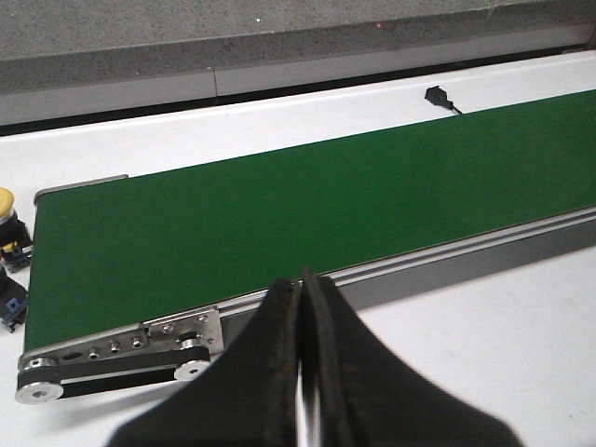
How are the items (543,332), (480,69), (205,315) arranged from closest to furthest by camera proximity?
1. (205,315)
2. (543,332)
3. (480,69)

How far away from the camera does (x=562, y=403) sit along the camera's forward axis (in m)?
0.355

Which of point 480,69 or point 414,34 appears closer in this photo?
point 414,34

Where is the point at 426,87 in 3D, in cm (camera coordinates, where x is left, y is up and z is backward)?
(-17.9, 16.2, -64.0)

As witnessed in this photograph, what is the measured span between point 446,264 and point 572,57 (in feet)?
1.663

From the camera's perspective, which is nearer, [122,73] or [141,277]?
[141,277]

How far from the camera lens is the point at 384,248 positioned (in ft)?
1.205

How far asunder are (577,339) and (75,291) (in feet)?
1.334

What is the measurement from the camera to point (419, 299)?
41.7cm

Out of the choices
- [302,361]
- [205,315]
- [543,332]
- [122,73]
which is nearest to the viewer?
[302,361]

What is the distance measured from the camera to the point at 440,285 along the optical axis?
0.423m

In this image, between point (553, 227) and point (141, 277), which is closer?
point (141, 277)

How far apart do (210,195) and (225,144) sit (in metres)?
0.161

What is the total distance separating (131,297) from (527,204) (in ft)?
1.097

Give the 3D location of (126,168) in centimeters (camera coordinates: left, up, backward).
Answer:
(19.5, 3.9, -51.9)

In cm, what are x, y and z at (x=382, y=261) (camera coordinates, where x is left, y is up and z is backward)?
(-6.6, -4.6, -36.2)

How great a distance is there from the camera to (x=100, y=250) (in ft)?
1.180

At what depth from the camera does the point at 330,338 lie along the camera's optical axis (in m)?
0.086

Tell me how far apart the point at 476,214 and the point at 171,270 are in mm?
256

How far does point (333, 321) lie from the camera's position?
3.65 inches

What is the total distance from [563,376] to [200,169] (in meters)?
0.352

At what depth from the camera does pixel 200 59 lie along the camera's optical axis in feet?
1.806

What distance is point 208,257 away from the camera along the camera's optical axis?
1.173 feet
